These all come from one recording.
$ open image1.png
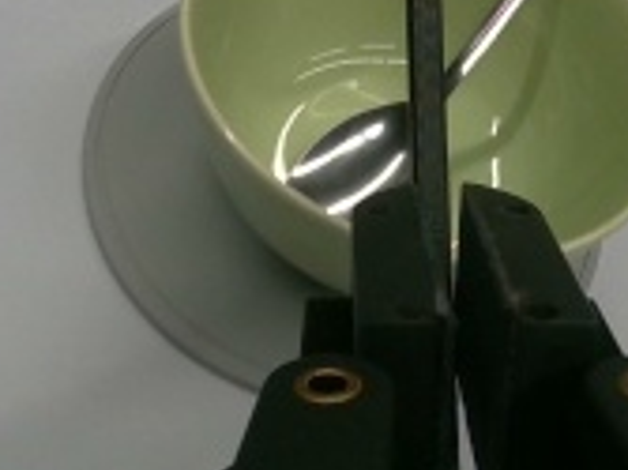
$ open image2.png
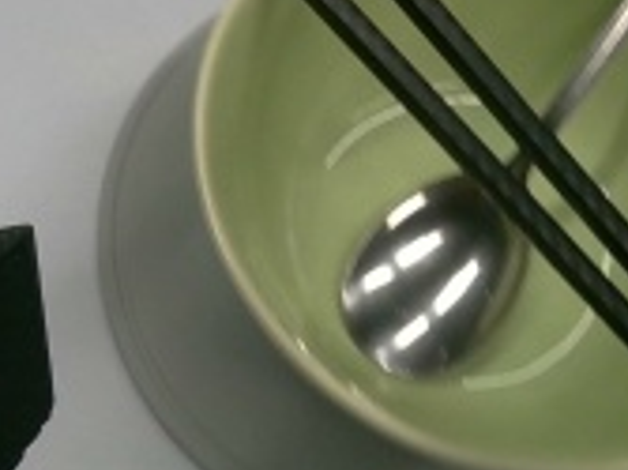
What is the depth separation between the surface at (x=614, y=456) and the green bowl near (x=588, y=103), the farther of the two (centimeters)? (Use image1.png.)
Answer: The green bowl near (x=588, y=103) is farther from the camera than the surface at (x=614, y=456) by 16.2 centimeters.
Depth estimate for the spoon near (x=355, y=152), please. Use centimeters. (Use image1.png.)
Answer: The range from the camera to the spoon near (x=355, y=152) is 21.6 centimeters.
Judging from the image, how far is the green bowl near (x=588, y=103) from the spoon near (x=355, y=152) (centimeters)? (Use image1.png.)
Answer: The Euclidean distance from the green bowl near (x=588, y=103) to the spoon near (x=355, y=152) measures 7.0 centimeters.
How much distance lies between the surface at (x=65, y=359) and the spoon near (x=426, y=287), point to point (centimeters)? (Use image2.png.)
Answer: In the real scene, the surface at (x=65, y=359) and the spoon near (x=426, y=287) are separated by 8.6 centimeters, point to point.
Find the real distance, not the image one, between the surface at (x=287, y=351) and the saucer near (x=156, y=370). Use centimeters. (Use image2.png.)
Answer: The Euclidean distance from the surface at (x=287, y=351) to the saucer near (x=156, y=370) measures 7.1 centimeters.
